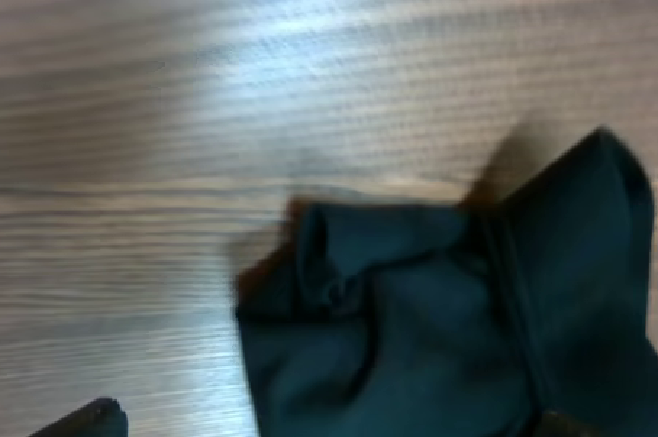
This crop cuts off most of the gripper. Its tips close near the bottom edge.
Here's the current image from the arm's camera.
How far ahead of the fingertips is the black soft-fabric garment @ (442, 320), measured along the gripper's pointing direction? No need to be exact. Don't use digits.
fourteen centimetres
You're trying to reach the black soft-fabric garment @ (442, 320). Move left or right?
right
